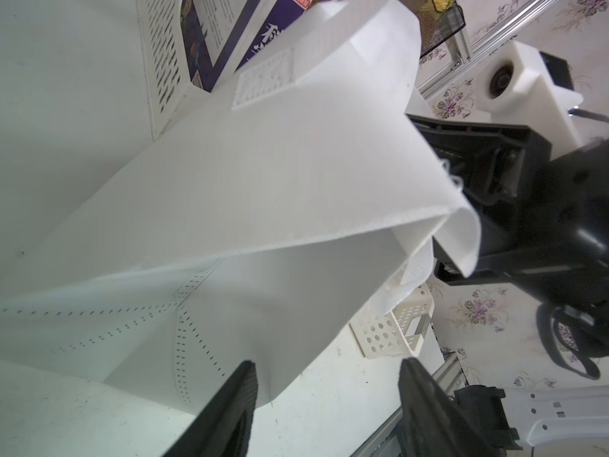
Side of the perforated basket at pixel (x=392, y=335) with respect to the end effector: left or right?
right

Tell me whether the jaws would still fall short of the perforated basket at pixel (x=392, y=335) once pushed 360 mm along their axis. Yes or no?
no

